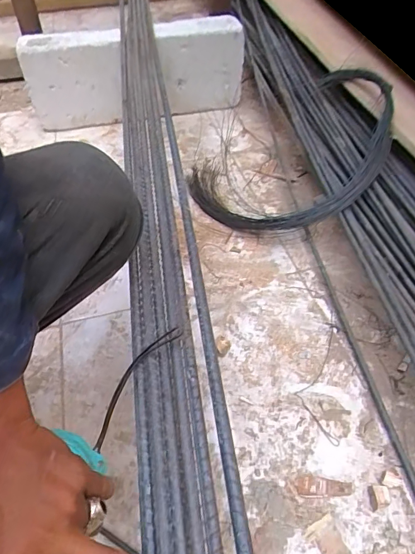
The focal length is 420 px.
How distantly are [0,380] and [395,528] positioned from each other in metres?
0.437

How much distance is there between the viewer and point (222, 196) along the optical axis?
86.0 cm

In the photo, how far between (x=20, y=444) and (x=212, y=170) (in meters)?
0.758

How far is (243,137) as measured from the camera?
1.052 meters

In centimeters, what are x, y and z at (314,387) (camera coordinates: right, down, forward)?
(14.7, 15.1, 57.2)

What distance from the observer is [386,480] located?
478 millimetres

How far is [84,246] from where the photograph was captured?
337 mm

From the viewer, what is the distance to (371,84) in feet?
2.850

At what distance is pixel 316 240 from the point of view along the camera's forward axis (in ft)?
2.503

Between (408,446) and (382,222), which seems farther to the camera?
(382,222)

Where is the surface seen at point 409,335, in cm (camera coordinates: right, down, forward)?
(26.7, 7.7, 55.2)

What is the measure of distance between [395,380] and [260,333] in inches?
7.68

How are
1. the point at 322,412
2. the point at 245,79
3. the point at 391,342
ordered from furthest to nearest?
1. the point at 245,79
2. the point at 391,342
3. the point at 322,412

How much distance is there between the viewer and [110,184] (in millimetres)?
335

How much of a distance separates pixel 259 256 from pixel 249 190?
8.24 inches

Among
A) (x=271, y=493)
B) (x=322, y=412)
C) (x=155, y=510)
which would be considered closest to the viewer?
(x=155, y=510)

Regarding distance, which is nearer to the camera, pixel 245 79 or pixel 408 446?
pixel 408 446

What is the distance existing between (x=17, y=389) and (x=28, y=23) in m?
1.399

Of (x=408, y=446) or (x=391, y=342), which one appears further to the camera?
(x=391, y=342)

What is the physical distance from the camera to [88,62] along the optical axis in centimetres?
101.1

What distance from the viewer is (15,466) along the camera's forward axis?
0.263 meters

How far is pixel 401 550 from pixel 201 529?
291 millimetres

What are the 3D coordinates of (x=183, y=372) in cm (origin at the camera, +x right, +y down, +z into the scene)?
(-2.1, 8.2, 36.2)
